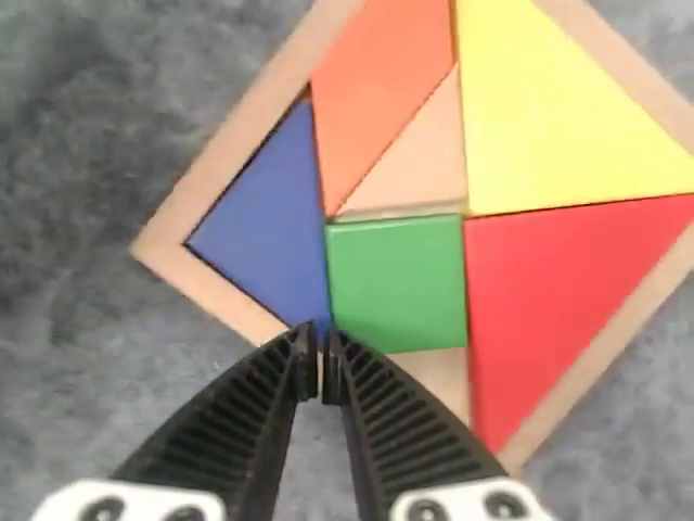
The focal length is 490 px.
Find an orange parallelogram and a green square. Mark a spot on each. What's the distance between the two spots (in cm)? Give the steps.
Orange parallelogram: pixel (380, 88), depth ≈ 12.3 cm
Green square: pixel (396, 282), depth ≈ 12.5 cm
Difference across the image ≈ 4.9 cm
Depth difference = 12.5 - 12.3 = 0.2 cm
Distance = sqrt(difference across the image^2 + depth difference^2) = sqrt(4.9^2 + 0.2^2) = 4.9 cm
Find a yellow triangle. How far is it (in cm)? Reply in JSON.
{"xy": [553, 109], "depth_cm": 12.4}
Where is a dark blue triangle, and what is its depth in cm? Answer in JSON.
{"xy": [266, 232], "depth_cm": 12.3}
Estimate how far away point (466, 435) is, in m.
0.09
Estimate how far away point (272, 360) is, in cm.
10.9
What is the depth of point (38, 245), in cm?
12.6
